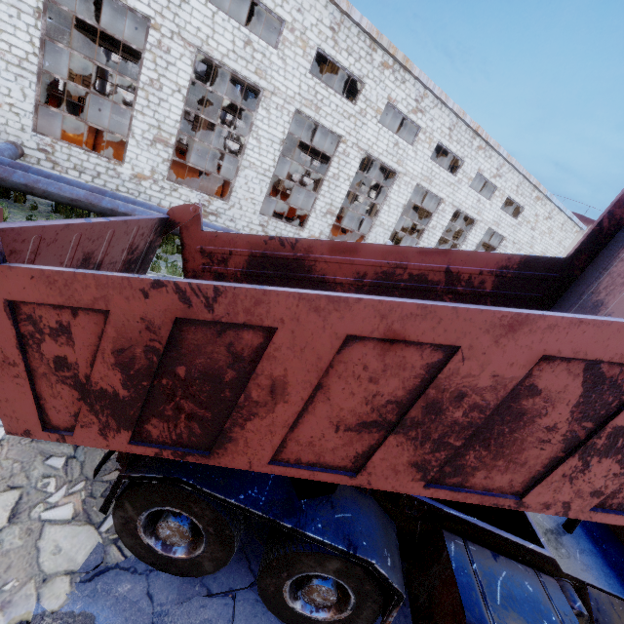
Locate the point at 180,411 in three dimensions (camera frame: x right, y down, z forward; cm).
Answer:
(-99, 75, 235)

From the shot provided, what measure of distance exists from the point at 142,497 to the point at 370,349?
2637 mm

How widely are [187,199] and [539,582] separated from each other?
52.7 feet

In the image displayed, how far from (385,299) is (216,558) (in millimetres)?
3106

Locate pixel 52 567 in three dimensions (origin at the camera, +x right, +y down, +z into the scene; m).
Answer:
(-2.44, 2.41, 2.94)

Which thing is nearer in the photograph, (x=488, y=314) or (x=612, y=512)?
(x=488, y=314)

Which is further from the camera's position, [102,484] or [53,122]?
[53,122]

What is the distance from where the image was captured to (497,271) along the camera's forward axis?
459 centimetres

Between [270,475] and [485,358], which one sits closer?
[485,358]

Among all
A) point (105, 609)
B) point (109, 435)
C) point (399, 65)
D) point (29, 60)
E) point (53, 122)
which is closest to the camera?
point (109, 435)

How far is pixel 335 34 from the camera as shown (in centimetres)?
1374

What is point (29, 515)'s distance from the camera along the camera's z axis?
3.12m

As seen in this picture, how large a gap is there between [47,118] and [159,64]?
19.3 feet

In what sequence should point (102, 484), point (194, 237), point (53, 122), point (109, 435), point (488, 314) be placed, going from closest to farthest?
point (488, 314), point (109, 435), point (102, 484), point (194, 237), point (53, 122)

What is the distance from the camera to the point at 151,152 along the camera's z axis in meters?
13.1

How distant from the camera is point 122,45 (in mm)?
23172

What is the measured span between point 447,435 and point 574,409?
0.79 m

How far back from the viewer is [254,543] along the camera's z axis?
3838 mm

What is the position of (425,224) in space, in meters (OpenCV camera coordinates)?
(8.00, -6.15, 21.98)

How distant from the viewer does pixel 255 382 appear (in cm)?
215

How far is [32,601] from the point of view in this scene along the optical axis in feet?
8.95

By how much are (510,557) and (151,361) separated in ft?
14.1

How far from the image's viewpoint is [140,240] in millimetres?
4527
